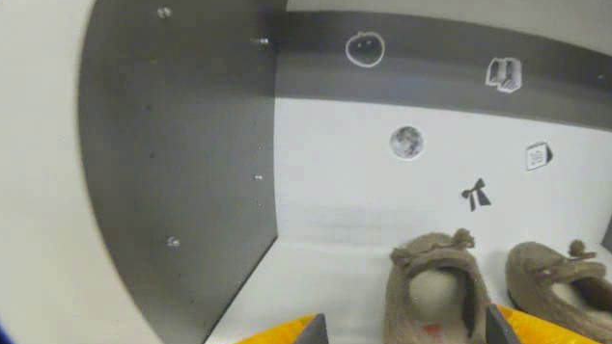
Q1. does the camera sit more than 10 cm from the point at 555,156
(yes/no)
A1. Yes.

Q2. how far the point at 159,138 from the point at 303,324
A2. 13.4 cm.

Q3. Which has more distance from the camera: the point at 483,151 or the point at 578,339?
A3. The point at 483,151.

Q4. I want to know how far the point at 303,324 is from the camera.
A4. 14.0 cm.

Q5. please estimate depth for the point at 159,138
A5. 16.2 cm.

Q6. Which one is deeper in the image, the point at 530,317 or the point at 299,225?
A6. The point at 299,225.

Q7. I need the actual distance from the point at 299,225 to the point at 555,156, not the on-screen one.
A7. 38.4 cm.

